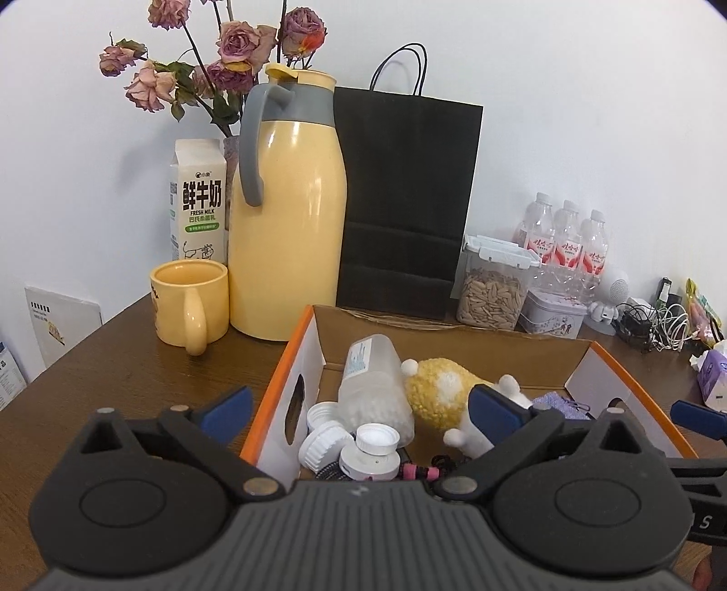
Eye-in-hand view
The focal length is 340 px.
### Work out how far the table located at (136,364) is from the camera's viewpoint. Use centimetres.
30.1

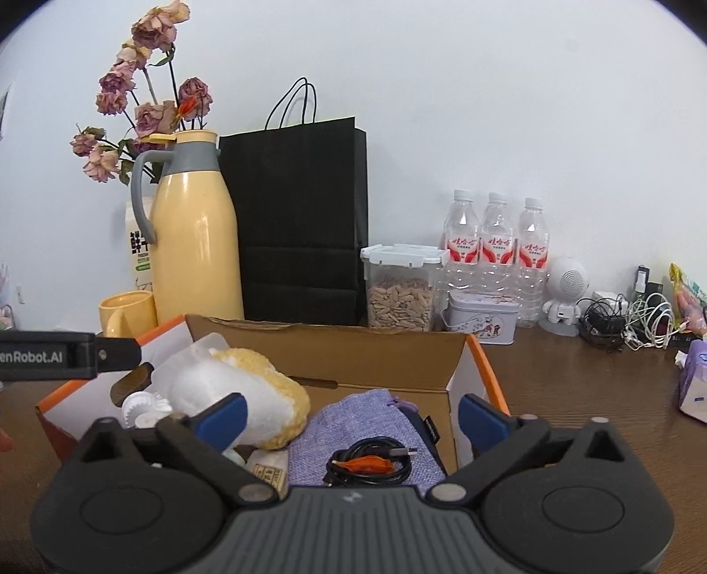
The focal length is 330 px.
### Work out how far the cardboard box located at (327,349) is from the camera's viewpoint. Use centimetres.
33.6

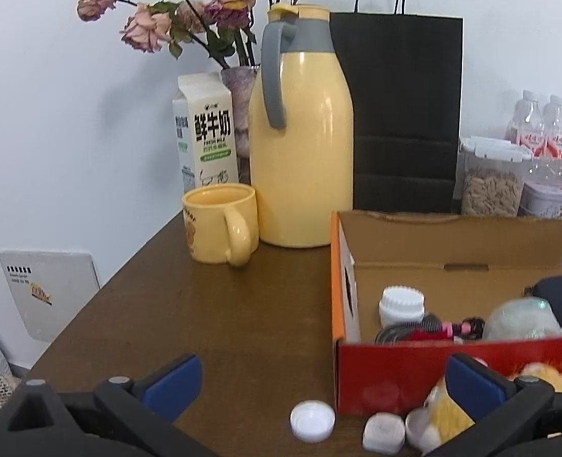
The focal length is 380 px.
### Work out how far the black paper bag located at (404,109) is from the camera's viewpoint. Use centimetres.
54.8

